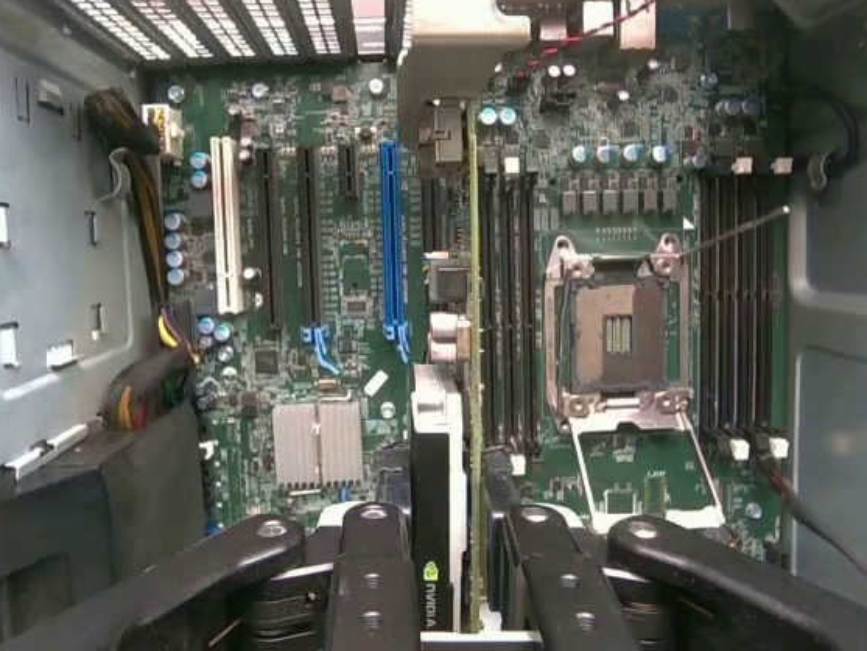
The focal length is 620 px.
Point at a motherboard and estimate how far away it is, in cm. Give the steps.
Position in the image: (620, 159)
Edges: (170, 266), (783, 283)
Apparent size = √((783 − 170)² + (283 − 266)²) = 613 px
True size ≈ 31.7 cm
Distance from the camera = focal length × true size ÷ apparent size = 620 × 31.7 ÷ 613 = 32.1 cm
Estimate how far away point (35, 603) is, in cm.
18.5
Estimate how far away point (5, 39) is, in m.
0.197
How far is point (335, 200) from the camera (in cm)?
31.1
